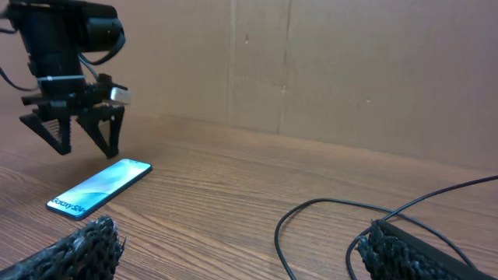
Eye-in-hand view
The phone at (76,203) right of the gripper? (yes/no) No
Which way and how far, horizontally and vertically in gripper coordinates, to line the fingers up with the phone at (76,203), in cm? It's 26.2 centimetres left and 17.7 centimetres down in the gripper's frame.
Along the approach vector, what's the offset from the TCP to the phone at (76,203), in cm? Something like 23.3 centimetres.
